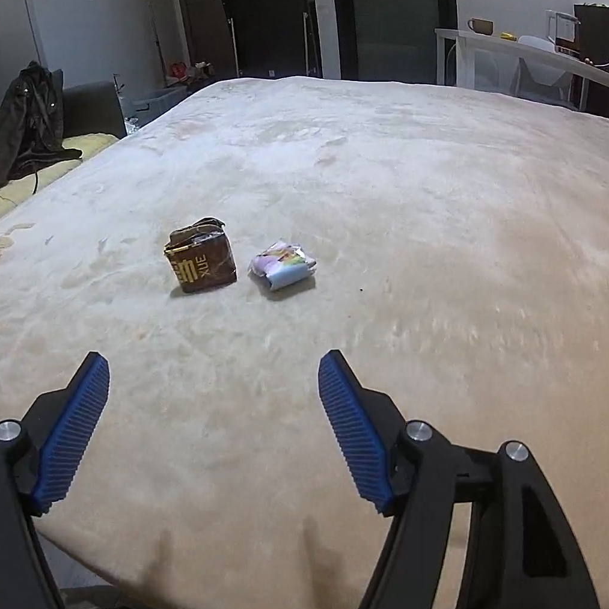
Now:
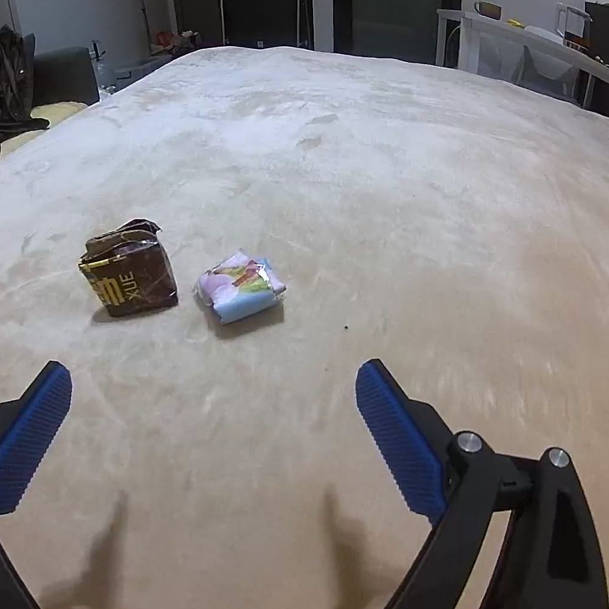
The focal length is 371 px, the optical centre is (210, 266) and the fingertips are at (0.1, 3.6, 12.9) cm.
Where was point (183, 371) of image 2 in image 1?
[247, 322]
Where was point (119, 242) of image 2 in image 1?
[195, 233]
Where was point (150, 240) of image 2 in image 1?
[218, 231]
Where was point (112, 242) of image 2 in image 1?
[190, 233]
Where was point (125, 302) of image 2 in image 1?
[199, 278]
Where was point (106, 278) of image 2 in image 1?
[185, 260]
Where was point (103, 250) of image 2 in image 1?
[183, 239]
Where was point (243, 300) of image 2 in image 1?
[287, 270]
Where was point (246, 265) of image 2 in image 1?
[286, 248]
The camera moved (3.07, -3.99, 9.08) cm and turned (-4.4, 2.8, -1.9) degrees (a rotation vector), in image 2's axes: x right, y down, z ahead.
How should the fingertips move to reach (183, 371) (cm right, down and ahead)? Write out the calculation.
Match in image 1: (247, 322)
Lens distortion: small
Without the rotation = (247, 322) rotated by (4.4, -2.8, 1.9) degrees = (227, 294)
Shift in y = 294 − 371 = -77 px
Pixels from centre = 294 − 266 = 28 px
Depth = (focal length × move down − pixels from centre × move ahead) ÷ shift = (371 × (-3.99) − 28 × 9.08) ÷ (-77) = (-1480.29 − 254.24) ÷ (-77) = -1734.53 ÷ (-77) = 22.5 cm
Right of the camera ≈ -1.7 cm
Down from the camera ≈ 6.6 cm
From the fingertips = (right, down, depth) − fingertips = (-1.7, 6.6, 22.5) − (0.1, 3.6, 12.9) = (-1.8, 3.0, 9.6) cm
Is that point where the fingertips would close? no
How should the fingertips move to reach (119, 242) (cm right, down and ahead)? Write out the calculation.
Match in image 1: (195, 233)
Lens distortion: small
Without the rotation = (195, 233) rotated by (4.4, -2.8, 1.9) degrees = (178, 203)
Shift in x = 178 − 119 = 59 px
Pixels from centre = 178 − 210 = -32 px
Depth = (focal length × move right − pixels from centre × move ahead) ÷ shift = (371 × 3.07 − (-32) × 9.08) ÷ 59 = (1138.97 − (-290.56)) ÷ 59 = 1429.53 ÷ 59 = 24.2 cm
Right of the camera ≈ -6.1 cm
Down from the camera ≈ -1.6 cm
From the fingertips = (right, down, depth) − fingertips = (-6.1, -1.6, 24.2) − (0.1, 3.6, 12.9) = (-6.2, -5.2, 11.3) cm
Is that point where the fingertips would close? no
